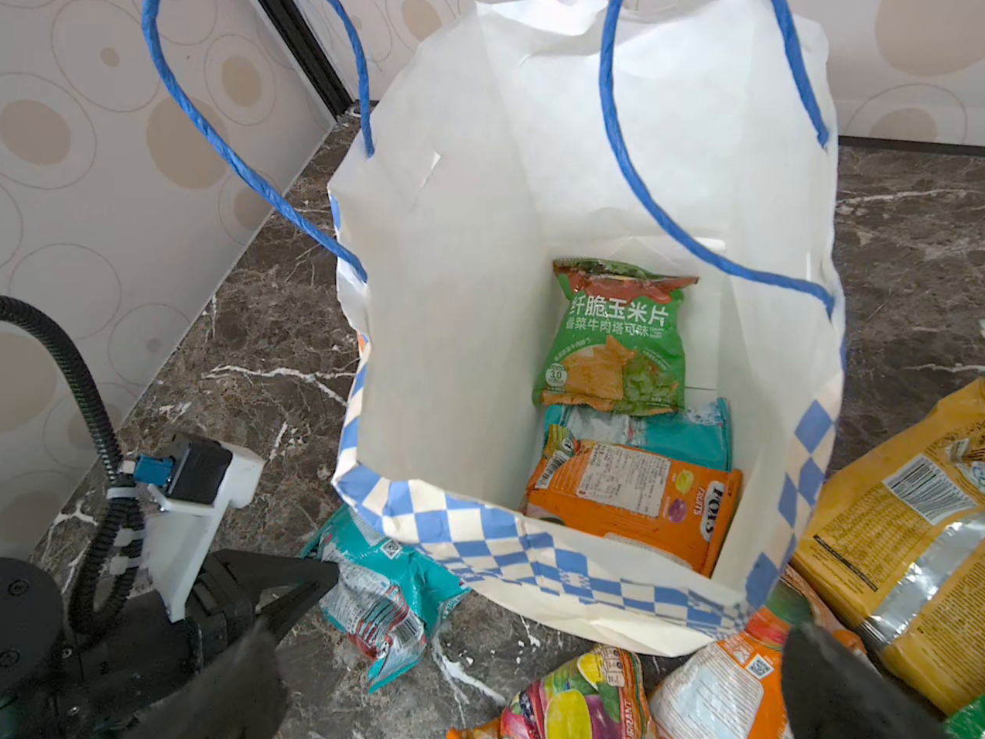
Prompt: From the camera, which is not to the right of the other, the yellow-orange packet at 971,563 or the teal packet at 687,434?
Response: the teal packet

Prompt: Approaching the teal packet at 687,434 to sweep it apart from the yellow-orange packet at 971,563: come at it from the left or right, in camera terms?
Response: right

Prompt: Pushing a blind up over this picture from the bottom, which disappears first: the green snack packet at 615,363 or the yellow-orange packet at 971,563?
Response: the yellow-orange packet

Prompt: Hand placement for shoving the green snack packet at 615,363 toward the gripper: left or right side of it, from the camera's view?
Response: right

